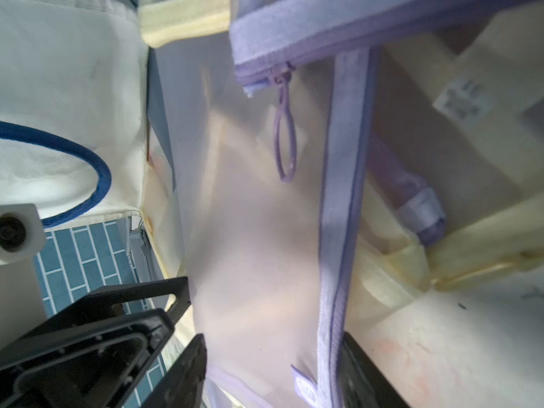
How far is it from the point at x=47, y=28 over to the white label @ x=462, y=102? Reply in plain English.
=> Best guess: 0.307 meters.
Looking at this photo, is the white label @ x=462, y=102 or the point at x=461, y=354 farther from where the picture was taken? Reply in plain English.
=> The point at x=461, y=354 sits farther back.
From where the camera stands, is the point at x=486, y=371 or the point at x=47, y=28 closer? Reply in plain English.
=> The point at x=486, y=371, it seems.
